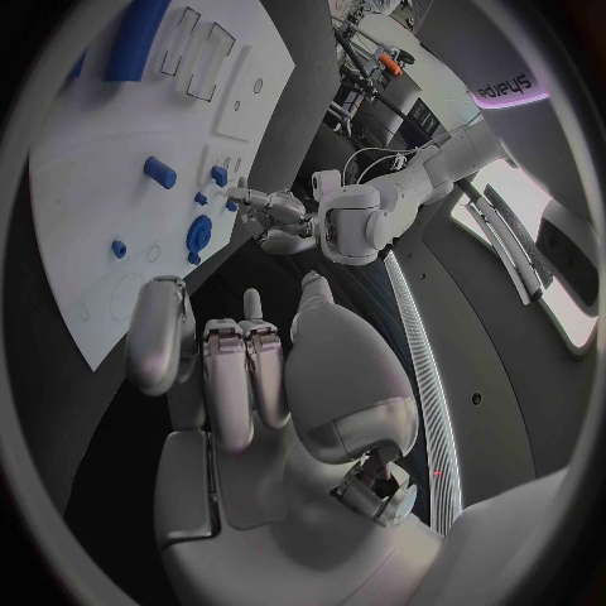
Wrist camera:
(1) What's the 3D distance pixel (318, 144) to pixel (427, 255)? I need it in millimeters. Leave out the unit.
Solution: 2272
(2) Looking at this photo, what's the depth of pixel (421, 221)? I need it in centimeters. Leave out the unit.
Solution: 270.3
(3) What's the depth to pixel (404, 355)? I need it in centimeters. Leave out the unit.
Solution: 161.1
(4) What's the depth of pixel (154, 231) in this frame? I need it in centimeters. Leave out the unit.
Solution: 15.8
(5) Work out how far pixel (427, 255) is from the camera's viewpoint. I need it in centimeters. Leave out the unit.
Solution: 226.9
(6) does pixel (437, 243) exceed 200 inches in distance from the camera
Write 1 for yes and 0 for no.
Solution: 0
